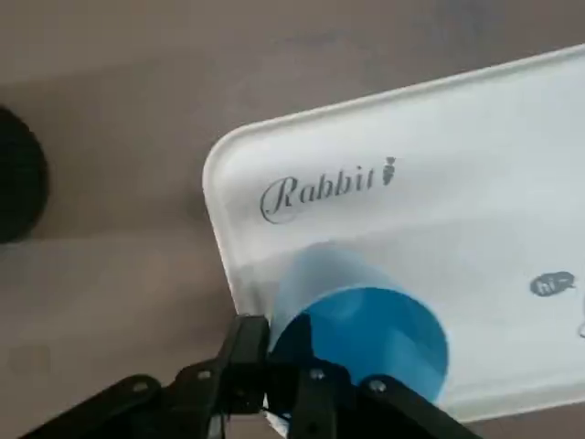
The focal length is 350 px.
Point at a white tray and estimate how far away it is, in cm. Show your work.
Location: (478, 214)
Opposite edges: (388, 92), (466, 420)
Apparent span = √((466 - 388)² + (420 - 92)²) = 337 px
Physical span ≈ 22.5 cm
Depth = focal length · physical span / apparent span = 350 · 22.5 / 337 = 23.4 cm
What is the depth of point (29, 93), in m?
0.214
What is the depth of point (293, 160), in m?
0.217
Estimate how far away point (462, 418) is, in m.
0.243
